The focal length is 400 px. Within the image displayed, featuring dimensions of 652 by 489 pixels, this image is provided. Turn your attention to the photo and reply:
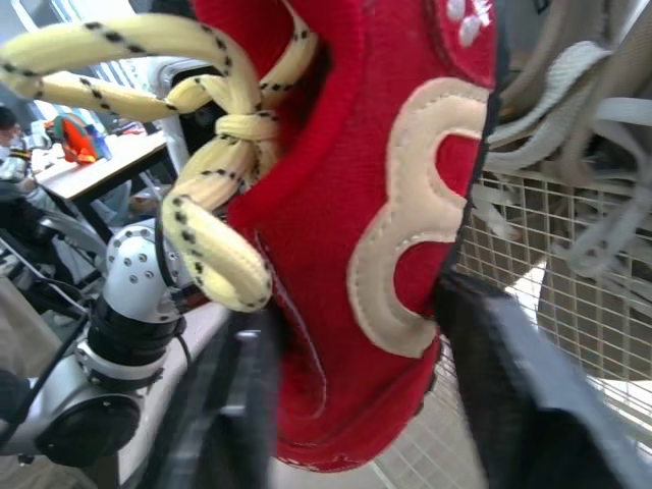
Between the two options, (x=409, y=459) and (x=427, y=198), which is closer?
(x=427, y=198)

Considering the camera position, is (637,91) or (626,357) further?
(626,357)

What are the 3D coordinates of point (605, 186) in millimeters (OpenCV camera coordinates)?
(106, -23, 150)

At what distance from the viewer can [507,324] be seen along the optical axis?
0.226ft

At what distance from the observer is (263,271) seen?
0.072m

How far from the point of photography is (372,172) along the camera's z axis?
7.4 centimetres

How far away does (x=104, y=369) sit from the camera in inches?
10.98

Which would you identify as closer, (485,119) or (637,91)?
(485,119)

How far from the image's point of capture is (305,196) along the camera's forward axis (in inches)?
2.92

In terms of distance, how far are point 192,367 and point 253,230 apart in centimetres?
2.6

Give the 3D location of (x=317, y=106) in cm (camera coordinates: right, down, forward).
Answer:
(-0.2, -2.5, 7.0)

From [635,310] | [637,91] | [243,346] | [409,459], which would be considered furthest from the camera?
[409,459]

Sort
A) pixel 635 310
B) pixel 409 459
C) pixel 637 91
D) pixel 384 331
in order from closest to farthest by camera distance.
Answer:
pixel 384 331, pixel 637 91, pixel 635 310, pixel 409 459

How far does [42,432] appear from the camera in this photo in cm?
26.4

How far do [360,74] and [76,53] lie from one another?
1.75 inches

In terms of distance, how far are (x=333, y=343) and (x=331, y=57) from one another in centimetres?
5.9

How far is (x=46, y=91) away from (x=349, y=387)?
87mm

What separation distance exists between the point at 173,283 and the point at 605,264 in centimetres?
23.5

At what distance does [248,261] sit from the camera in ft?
0.226

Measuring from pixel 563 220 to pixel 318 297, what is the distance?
15.2 cm

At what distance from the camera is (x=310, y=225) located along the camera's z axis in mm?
77

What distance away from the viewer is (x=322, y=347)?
3.56 inches

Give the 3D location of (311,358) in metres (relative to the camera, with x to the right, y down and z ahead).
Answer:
(-0.004, 0.026, 0.092)
